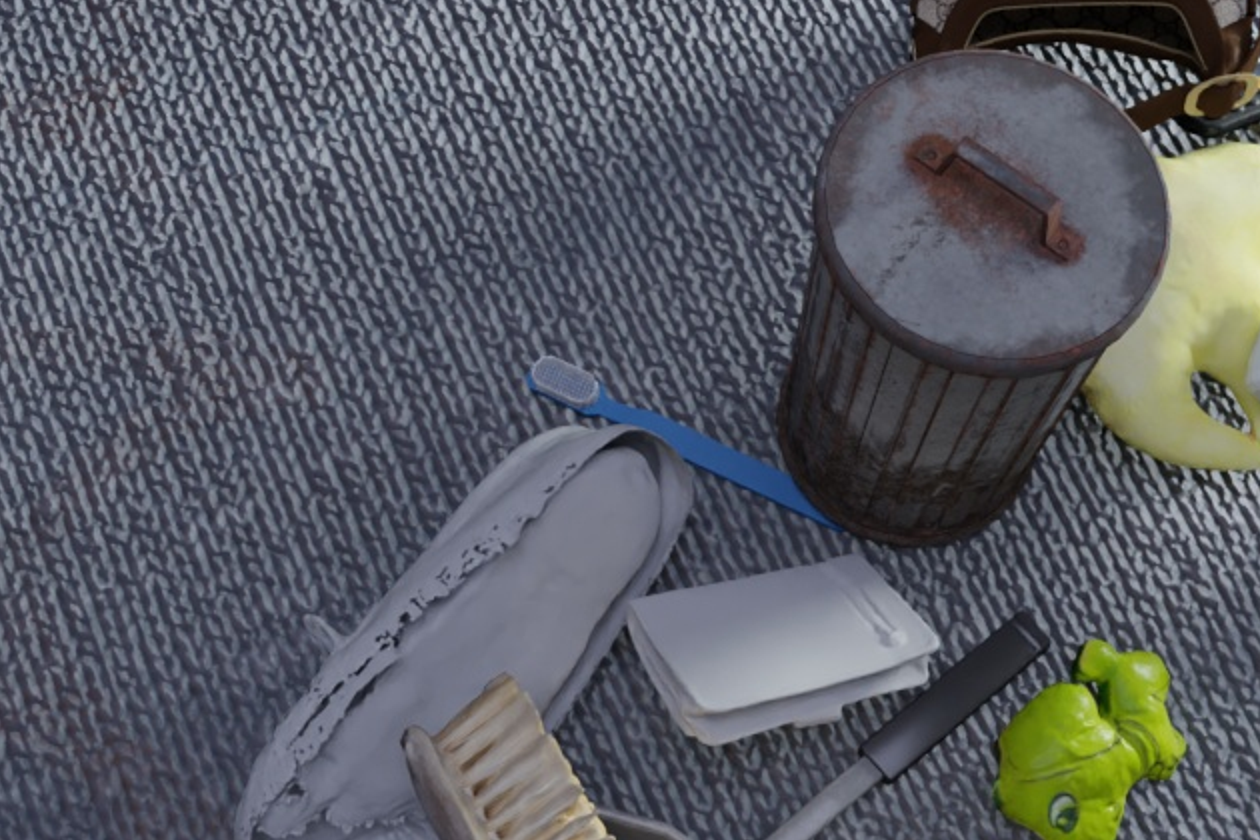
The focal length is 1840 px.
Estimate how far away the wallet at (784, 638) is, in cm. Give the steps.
Opposite edges: (650, 681), (927, 622)
Real size ≈ 12.0 cm
Size in pixels = √((927 - 650)² + (681 - 622)²) = 283 px
Distance from the camera = focal length · real size / size in pixels = 1840 · 12.0 / 283 = 78.0 cm
